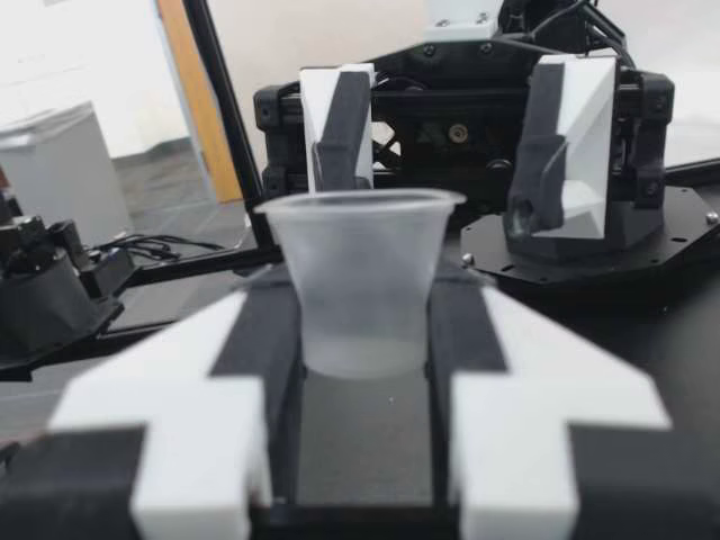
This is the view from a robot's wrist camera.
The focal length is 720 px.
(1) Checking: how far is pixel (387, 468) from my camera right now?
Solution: 421 mm
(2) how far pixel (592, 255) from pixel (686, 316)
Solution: 104 mm
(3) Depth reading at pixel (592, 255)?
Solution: 589 mm
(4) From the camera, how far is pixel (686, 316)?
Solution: 504 mm
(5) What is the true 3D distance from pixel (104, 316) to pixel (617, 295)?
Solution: 567 mm
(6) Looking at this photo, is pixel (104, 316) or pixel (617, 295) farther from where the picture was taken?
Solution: Pixel (104, 316)
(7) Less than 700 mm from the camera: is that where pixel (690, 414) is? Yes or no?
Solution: Yes
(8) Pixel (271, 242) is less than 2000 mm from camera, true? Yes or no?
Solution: Yes
